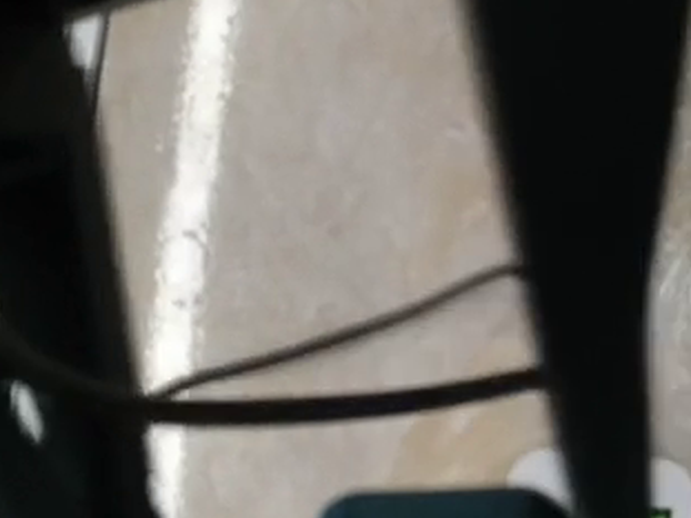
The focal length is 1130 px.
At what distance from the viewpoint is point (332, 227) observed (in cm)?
33.1

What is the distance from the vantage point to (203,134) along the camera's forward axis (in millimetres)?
340

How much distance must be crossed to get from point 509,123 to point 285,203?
25.9cm

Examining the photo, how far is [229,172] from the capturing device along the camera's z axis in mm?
337

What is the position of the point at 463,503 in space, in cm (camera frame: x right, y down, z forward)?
(1.1, 2.3, 10.6)

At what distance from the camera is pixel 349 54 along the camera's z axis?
0.337 meters

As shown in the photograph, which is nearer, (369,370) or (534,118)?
(534,118)

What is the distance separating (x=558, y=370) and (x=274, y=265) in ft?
0.821

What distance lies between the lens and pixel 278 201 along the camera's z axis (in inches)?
13.15

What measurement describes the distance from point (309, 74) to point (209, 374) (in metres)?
0.094

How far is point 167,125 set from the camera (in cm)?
34.2

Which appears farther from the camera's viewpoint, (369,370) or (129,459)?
(369,370)

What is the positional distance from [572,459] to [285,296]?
24.5cm

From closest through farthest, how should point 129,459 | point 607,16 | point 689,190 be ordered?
1. point 607,16
2. point 129,459
3. point 689,190

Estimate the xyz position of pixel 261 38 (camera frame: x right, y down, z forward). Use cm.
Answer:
(-2.6, -6.7, 34.1)

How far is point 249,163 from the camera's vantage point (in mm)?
337

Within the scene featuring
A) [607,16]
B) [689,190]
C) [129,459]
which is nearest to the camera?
[607,16]

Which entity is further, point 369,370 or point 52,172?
point 369,370

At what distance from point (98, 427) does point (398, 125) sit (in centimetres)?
23.1

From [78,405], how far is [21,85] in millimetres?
33

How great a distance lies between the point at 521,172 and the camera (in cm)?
7.7

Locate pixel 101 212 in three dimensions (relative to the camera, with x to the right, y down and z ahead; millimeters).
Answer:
(-28, -5, 128)

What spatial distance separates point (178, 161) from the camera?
340mm
